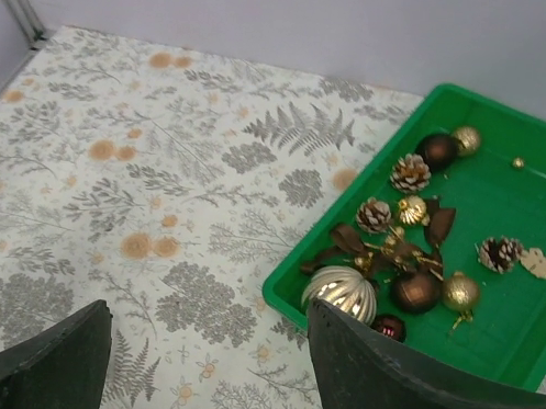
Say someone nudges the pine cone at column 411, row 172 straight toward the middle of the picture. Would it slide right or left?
left
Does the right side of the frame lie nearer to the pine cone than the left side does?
yes
